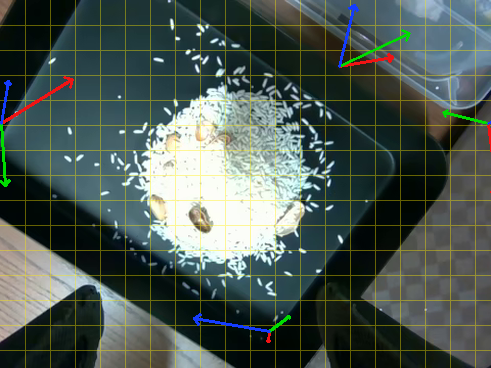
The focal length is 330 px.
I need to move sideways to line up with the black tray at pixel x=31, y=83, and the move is 4.8 inches left.
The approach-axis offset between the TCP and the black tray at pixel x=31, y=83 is 6.6 inches.
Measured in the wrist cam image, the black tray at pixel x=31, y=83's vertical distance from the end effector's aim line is 1.4 inches up.
